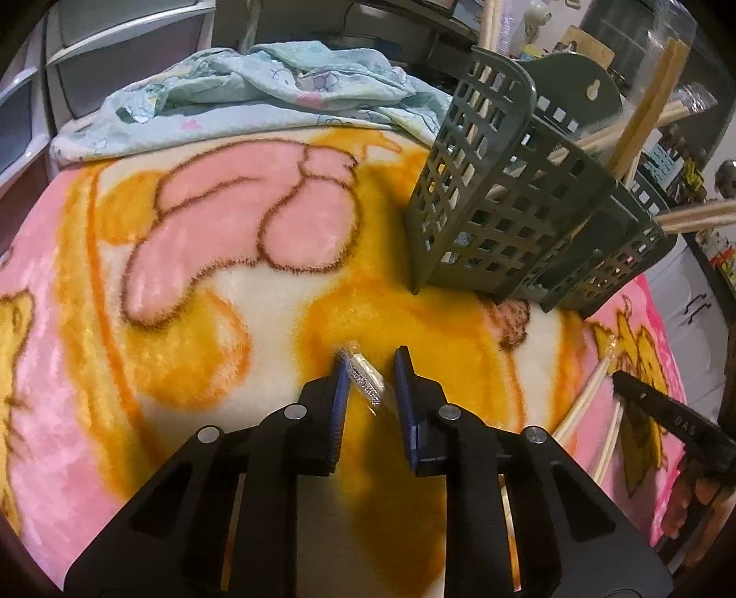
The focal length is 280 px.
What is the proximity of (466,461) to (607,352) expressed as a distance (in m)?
0.22

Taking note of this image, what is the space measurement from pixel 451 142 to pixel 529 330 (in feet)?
0.40

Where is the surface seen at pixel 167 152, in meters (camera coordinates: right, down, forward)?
(-0.158, -0.111, 0.162)

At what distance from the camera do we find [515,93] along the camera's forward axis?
0.07 metres

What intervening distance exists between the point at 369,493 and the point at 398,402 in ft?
0.13

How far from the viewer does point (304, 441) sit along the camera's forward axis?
0.229 feet

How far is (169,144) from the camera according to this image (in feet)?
0.54

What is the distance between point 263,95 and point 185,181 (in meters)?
0.15

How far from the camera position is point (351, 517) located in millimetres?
82

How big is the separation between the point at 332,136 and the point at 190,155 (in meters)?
0.12

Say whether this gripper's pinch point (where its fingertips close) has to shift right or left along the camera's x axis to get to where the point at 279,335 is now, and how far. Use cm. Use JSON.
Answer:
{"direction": "left", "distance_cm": 3.7}

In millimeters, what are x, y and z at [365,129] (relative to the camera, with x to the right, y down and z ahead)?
(-1, -164, 251)

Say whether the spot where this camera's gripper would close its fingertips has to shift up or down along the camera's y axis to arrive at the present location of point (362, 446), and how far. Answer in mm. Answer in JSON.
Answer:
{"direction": "down", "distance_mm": 25}

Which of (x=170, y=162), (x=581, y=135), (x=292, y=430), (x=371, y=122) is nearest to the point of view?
(x=292, y=430)

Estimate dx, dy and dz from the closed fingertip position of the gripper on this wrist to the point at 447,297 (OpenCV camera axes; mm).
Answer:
(45, -32, 24)

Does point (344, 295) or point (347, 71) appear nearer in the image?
point (344, 295)

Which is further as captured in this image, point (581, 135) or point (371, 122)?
point (371, 122)

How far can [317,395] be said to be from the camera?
9.0 centimetres

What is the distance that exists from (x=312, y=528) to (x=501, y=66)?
19.3 cm

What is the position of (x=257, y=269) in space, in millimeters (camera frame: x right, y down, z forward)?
(-53, -12, 131)

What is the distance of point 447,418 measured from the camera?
7.2 centimetres

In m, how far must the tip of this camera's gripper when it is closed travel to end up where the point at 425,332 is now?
0.03

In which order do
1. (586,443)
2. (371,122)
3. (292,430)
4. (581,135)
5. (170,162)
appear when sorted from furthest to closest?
(371,122) > (170,162) > (586,443) > (581,135) > (292,430)

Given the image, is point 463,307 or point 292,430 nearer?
point 292,430

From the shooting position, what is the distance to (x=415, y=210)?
6.62 inches

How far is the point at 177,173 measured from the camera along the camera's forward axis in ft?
0.50

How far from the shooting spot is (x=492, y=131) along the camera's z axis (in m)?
0.09
